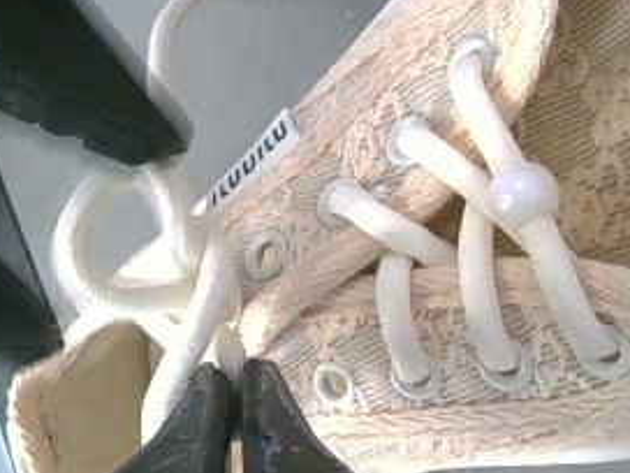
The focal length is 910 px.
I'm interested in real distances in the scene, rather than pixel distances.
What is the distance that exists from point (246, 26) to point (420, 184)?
0.145 m

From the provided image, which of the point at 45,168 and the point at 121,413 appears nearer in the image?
the point at 121,413

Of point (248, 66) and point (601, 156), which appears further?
point (248, 66)

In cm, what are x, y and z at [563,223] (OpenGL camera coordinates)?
(3.9, 0.2, -14.6)

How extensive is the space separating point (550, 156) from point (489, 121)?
0.019 m

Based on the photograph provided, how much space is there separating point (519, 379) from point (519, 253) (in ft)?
0.062

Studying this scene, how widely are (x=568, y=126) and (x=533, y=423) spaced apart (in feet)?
0.152

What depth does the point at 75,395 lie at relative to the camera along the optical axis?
0.756 ft

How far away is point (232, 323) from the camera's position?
0.159 m

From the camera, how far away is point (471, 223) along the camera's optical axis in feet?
0.449

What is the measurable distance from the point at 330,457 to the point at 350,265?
5.2 cm

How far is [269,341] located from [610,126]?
0.066 metres

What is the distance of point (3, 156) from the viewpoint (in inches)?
18.05

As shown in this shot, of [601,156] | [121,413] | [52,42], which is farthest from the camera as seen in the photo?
[121,413]

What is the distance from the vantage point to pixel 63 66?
0.118 metres

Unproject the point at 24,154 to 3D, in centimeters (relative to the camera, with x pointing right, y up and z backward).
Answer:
(-14.1, 4.0, -43.4)

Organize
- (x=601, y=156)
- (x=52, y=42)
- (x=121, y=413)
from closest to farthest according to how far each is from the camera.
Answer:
(x=52, y=42) → (x=601, y=156) → (x=121, y=413)

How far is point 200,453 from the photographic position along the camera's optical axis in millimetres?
101

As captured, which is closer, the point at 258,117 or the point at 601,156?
the point at 601,156

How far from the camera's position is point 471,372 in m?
0.143

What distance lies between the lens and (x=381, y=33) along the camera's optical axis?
15.8 cm

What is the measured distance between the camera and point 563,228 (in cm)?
14.6

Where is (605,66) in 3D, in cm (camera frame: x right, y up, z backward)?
(4.4, 2.6, -14.2)
